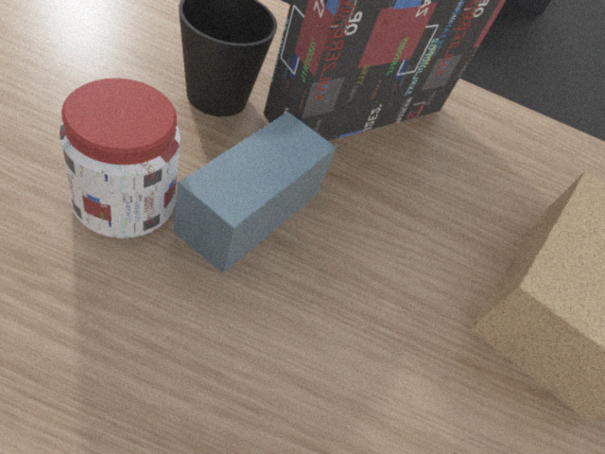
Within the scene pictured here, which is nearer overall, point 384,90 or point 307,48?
point 307,48

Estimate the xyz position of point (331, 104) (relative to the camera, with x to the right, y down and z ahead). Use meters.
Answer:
(0.027, -0.113, 0.464)

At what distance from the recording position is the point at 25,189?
0.389m

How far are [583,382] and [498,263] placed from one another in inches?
5.06

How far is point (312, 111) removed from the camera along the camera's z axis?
0.456 metres

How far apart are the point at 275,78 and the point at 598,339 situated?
13.35 inches

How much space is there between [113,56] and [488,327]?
43.4 centimetres

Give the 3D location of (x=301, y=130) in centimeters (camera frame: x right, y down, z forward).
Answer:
(-0.1, -8.0, 41.8)

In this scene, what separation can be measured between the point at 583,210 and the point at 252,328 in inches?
11.71

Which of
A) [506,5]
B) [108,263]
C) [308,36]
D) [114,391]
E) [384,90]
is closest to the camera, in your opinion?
[114,391]

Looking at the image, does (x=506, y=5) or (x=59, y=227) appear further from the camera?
(x=506, y=5)

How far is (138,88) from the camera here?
13.72 inches

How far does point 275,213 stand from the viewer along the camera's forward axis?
396mm

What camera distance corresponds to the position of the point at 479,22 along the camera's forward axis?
489 mm

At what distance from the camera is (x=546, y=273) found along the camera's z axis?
37.4 centimetres

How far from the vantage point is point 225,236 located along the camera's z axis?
1.162 feet

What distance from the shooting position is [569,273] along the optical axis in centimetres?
38.0
